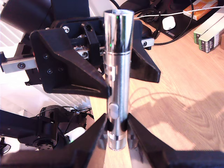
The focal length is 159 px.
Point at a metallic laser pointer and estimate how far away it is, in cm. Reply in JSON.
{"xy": [118, 81], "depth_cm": 10.0}
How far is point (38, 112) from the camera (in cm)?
135.9
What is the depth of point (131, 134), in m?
0.105
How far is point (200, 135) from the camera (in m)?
0.387
